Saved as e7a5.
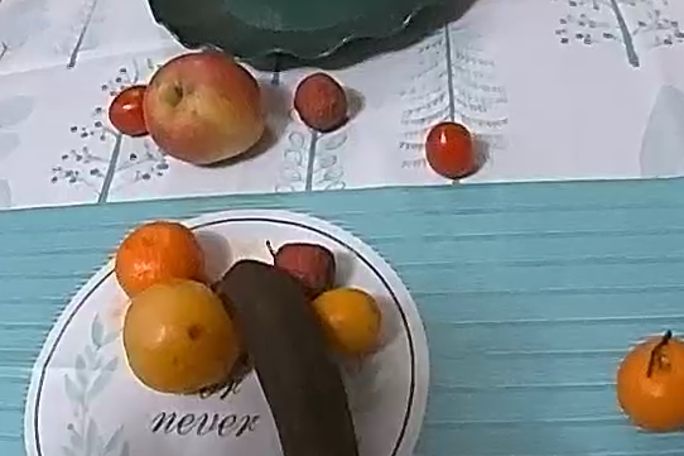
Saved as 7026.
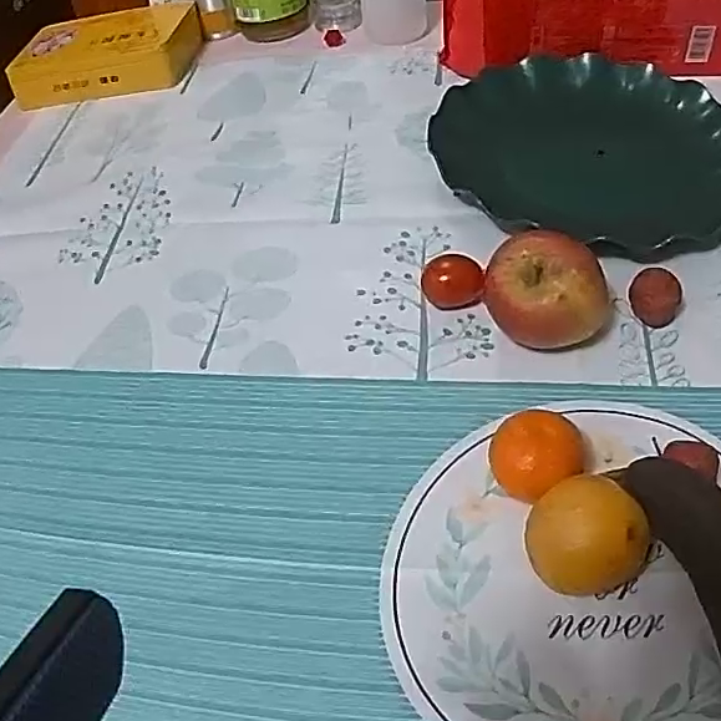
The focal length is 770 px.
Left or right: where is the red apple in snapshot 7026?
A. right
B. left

A.

